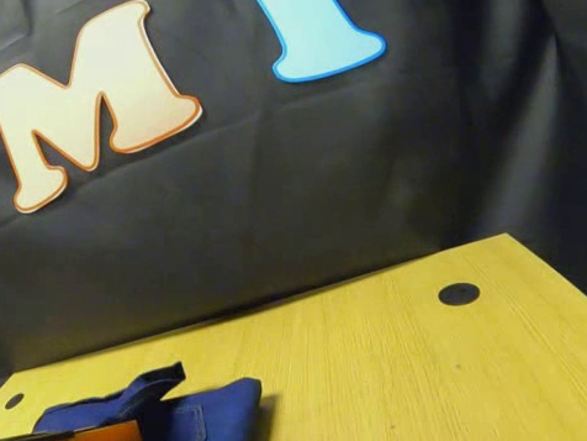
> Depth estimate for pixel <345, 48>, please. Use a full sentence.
Along the camera's viewing axis, pixel <345, 48> is 0.522 meters out.
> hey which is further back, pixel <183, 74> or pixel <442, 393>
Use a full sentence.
Given pixel <183, 74> and pixel <442, 393>, the farther one from the lens is pixel <183, 74>.
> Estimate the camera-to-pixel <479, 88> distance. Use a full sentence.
In this image, the depth of pixel <479, 88> is roughly 0.536 meters.
